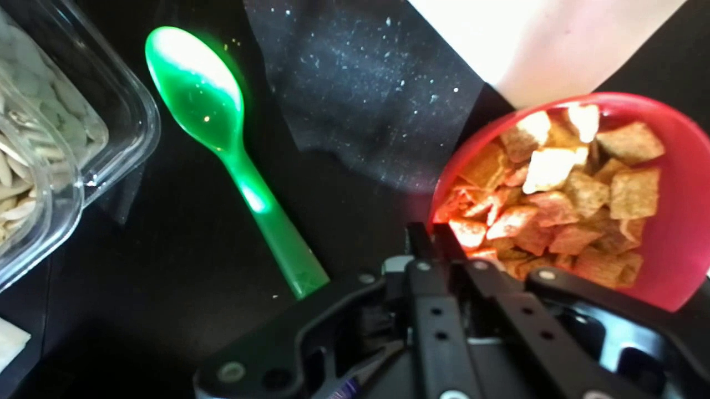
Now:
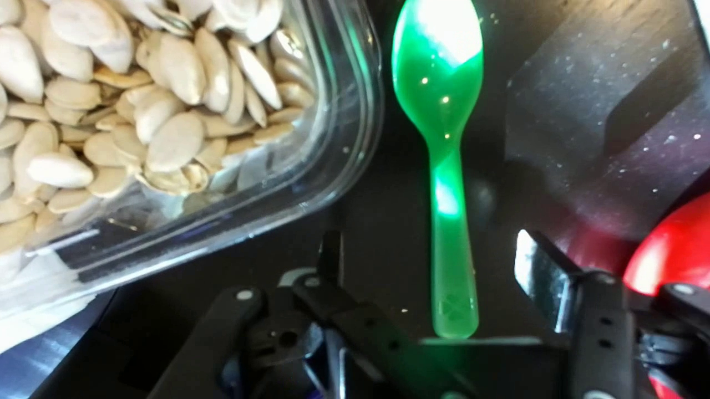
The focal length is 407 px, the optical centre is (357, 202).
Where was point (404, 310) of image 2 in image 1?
[274, 296]
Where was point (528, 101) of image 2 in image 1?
[297, 99]
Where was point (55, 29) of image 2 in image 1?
out of view
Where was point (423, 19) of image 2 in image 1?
[167, 61]
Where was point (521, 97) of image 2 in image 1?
[289, 97]
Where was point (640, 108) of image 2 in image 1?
[393, 79]
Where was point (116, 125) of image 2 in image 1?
out of view
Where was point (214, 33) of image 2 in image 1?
out of view
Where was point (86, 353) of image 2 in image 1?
[33, 384]
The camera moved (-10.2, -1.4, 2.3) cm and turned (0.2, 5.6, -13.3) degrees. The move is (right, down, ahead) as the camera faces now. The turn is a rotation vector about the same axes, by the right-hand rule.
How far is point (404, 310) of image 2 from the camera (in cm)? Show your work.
Same point in image 1: (274, 296)
Lens distortion: small
Without the rotation = (274, 296) rotated by (-0.2, -5.6, 13.3) degrees = (211, 273)
Shift in x = 211 − 404 = -193 px
Pixels from centre = 211 − 357 = -146 px
Depth = (focal length × move right − pixels from centre × move ahead) / shift = (407 × (-10.2) − (-146) × 2.3) / (-193) = (-4151.4 − (-335.8)) / (-193) = -3815.6 / (-193) = 19.8 cm
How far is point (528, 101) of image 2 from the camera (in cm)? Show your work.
Same point in image 1: (297, 99)
Lens distortion: small
Without the rotation = (297, 99) rotated by (-0.2, -5.6, 13.3) degrees = (282, 83)
Shift in x = 282 − 528 = -246 px
Pixels from centre = 282 − 357 = -75 px
Depth = (focal length × move right − pixels from centre × move ahead) / shift = (407 × (-10.2) − (-75) × 2.3) / (-246) = (-4151.4 − (-172.5)) / (-246) = -3978.9 / (-246) = 16.2 cm
